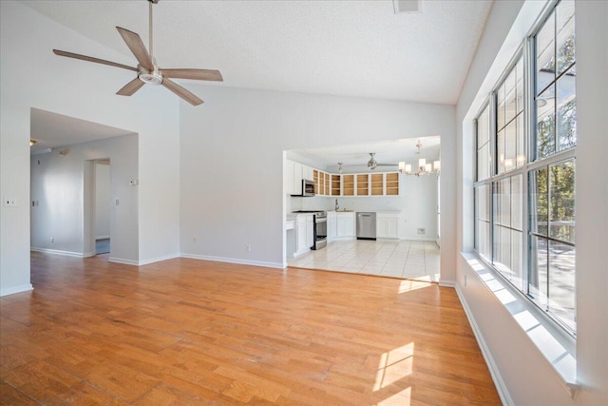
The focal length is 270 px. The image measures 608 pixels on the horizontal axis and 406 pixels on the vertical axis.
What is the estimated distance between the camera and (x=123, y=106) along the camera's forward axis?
4887mm

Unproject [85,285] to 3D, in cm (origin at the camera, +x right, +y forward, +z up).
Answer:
(-322, 397, -122)

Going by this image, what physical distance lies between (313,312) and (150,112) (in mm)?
5009

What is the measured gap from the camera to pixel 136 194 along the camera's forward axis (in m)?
5.25

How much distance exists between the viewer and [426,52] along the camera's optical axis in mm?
2557

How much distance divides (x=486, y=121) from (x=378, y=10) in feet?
5.26

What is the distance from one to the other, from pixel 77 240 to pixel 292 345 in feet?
20.7

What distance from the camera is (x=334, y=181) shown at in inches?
363

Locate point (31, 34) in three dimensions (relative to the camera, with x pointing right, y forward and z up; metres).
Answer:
(-3.72, 3.68, 2.30)

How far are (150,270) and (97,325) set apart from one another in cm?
229

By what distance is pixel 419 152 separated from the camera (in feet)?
22.9

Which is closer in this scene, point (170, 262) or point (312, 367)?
point (312, 367)

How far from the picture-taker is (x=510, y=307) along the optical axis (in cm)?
161

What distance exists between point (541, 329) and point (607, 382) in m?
0.61

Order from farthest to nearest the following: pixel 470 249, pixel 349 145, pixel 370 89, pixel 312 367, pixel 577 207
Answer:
pixel 349 145 → pixel 370 89 → pixel 470 249 → pixel 312 367 → pixel 577 207

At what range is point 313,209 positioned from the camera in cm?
842

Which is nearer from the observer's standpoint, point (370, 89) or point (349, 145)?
point (370, 89)

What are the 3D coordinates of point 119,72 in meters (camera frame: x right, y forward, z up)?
(-3.26, 4.75, 2.30)

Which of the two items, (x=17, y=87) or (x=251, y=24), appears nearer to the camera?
(x=251, y=24)

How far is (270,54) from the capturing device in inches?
136

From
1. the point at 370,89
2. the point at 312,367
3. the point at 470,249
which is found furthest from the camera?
the point at 370,89

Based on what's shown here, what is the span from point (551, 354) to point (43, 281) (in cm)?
594

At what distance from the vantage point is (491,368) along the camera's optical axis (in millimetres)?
1882
